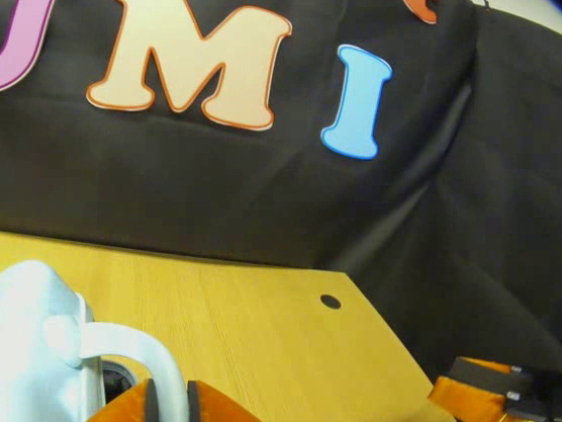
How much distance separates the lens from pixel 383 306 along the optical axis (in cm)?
89.2

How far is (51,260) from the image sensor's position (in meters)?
0.490

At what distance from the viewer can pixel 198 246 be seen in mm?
710

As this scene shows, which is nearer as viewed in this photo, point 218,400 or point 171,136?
point 218,400

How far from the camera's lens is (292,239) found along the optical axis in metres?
0.803

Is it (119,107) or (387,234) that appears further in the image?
(387,234)

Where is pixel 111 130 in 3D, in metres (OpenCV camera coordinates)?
(-0.291, -0.175, 0.508)

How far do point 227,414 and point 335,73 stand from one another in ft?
2.363

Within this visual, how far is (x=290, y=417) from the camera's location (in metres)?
0.379

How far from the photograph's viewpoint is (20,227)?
0.508m

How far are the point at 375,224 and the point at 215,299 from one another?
520mm

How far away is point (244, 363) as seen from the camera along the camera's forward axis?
0.453 meters

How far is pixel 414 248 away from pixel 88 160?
87.0 centimetres

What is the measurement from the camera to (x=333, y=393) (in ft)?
1.502

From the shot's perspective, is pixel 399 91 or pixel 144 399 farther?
pixel 399 91

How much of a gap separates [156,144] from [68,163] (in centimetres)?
17.3

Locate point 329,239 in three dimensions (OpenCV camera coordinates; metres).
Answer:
(0.129, 0.081, 0.848)
